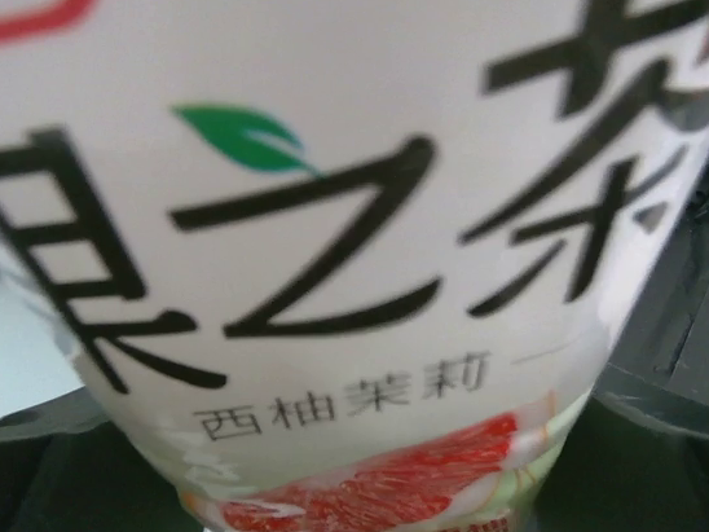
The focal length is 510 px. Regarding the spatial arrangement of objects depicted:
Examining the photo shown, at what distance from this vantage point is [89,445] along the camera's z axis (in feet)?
0.242

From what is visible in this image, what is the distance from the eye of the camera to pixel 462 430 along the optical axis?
0.065 m

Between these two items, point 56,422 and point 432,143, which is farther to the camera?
point 56,422

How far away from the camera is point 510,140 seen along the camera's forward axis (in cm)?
4.3

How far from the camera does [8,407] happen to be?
0.381 metres

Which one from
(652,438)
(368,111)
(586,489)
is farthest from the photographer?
(586,489)

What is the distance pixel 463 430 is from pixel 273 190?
0.040 metres

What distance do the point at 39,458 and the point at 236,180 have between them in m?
0.046

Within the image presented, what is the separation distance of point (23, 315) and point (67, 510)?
39.8cm

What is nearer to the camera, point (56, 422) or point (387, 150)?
point (387, 150)

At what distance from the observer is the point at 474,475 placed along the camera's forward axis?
7.1 cm

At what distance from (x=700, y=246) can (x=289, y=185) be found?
1.454 feet

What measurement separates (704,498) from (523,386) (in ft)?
0.078

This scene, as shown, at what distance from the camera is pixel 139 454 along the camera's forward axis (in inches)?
3.44

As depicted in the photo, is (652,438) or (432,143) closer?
(432,143)

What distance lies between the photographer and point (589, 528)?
8.8 cm

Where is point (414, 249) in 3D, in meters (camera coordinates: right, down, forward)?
(0.006, -0.002, 0.048)

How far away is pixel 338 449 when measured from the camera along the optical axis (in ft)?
0.214

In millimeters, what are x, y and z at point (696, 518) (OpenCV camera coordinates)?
(42, 31, 59)

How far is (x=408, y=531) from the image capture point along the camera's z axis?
0.078 metres

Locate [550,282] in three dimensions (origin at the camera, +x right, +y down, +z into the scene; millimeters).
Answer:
(21, 2, 52)

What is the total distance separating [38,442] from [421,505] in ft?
0.169

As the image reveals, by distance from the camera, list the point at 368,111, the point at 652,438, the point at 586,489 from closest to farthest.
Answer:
the point at 368,111 < the point at 652,438 < the point at 586,489
